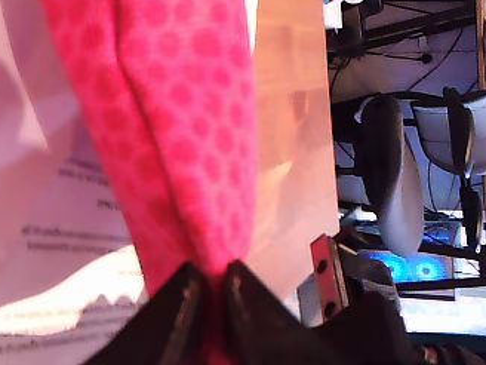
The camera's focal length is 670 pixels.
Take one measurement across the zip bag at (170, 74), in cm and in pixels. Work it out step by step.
True size ≈ 3.7 cm
Opposite edges: (76, 92), (251, 60)
Apparent size = √((251 - 76)² + (92 - 60)²) = 178 px
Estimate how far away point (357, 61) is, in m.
3.145
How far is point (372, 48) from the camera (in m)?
3.097
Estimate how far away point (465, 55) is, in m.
2.974
